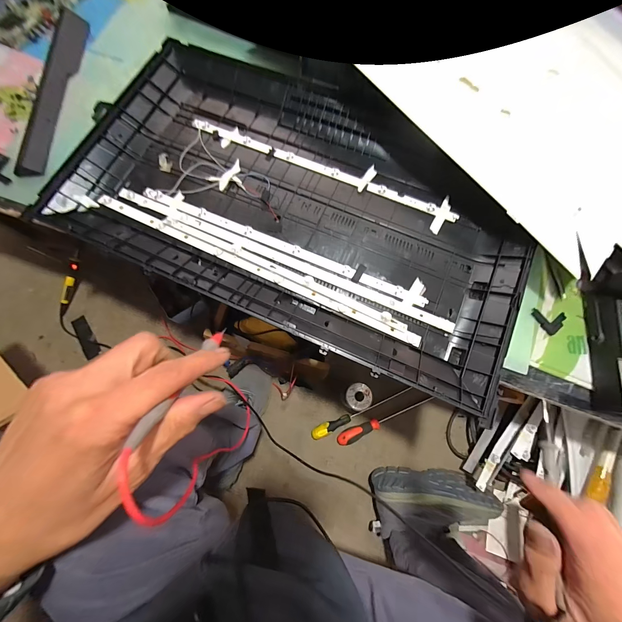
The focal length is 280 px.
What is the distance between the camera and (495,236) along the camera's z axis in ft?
1.43

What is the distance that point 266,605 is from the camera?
0.854 feet

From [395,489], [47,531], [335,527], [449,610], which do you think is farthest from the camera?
[335,527]

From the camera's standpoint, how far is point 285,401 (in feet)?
2.23

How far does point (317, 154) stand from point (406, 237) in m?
0.22

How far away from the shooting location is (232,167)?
491 mm

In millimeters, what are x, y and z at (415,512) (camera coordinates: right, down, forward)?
(208, 402, 558)

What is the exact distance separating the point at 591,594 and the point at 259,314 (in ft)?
1.24

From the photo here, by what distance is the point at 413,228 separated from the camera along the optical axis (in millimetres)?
454

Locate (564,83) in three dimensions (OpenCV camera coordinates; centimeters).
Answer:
(42.7, -38.2, 47.0)

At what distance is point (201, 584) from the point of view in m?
0.26

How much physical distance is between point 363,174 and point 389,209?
79 mm

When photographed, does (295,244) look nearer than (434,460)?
Yes

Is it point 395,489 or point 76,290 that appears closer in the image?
point 395,489

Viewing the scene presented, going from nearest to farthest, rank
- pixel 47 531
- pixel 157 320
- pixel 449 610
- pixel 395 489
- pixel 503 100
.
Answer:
pixel 47 531
pixel 449 610
pixel 503 100
pixel 395 489
pixel 157 320

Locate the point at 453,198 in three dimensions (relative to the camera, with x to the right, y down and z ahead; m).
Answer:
(0.235, -0.185, 0.460)

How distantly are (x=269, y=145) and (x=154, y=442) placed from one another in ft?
1.64

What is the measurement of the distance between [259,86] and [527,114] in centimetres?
45.6

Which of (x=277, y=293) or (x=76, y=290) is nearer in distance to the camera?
(x=277, y=293)

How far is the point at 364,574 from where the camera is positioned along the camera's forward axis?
1.328 ft

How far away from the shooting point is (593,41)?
52.2 cm

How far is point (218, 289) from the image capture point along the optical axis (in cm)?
40.4

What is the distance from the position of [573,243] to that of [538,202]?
78mm
